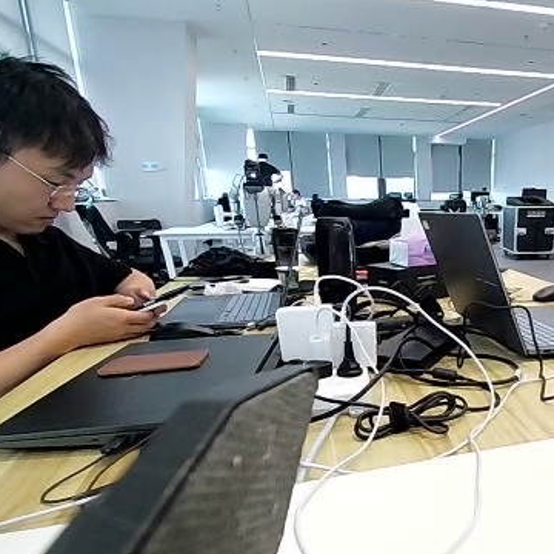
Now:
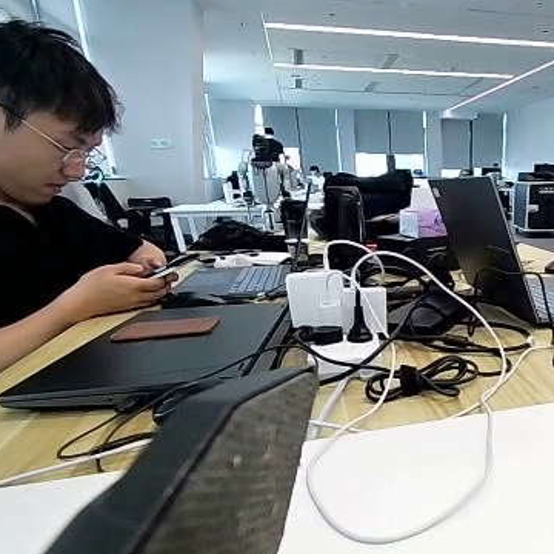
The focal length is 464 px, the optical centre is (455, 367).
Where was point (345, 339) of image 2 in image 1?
[335, 374]
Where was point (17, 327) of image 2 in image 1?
[0, 357]
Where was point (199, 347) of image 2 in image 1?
[187, 382]
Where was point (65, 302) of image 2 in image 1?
[51, 333]
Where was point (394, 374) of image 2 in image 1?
[384, 411]
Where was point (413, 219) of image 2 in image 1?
[402, 248]
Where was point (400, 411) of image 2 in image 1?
[389, 450]
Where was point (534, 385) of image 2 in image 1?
[523, 421]
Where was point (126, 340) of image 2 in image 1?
[114, 376]
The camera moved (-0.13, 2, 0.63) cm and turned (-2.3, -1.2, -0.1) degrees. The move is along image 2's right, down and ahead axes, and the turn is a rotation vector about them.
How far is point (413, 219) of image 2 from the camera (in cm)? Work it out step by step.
Match in image 1: (402, 248)
Lens distortion: small
Without the rotation = (402, 248) rotated by (2.3, 1.2, 0.1) degrees = (412, 228)
Parallax in y = 228 - 219 = 9 px, too small to triangulate
Depth by eye ≈ 117.5 cm
